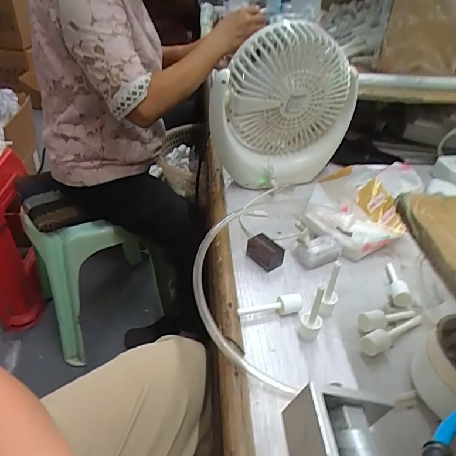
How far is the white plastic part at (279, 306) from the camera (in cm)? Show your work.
Edges: (238, 314), (302, 301)
Real span ≈ 6.4 cm
Apparent span = √((302 − 238)² + (314 − 301)²) = 65 px
Focal length ≈ 400 px
Distance = focal length × real span ÷ apparent span = 400 × 6.4 ÷ 65 = 39.4 cm
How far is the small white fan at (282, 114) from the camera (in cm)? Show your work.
Edges: (285, 19), (284, 184)
Real span ≈ 22.7 cm
Apparent span = √((285 − 284)² + (184 − 19)²) = 165 px
Distance = focal length × real span ÷ apparent span = 400 × 22.7 ÷ 165 = 55.0 cm
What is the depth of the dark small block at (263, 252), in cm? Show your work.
Edges: (248, 238), (281, 265)
Real span ≈ 4.8 cm
Apparent span = √((281 − 248)² + (265 − 238)²) = 43 px
Distance = focal length × real span ÷ apparent span = 400 × 4.8 ÷ 43 = 44.7 cm
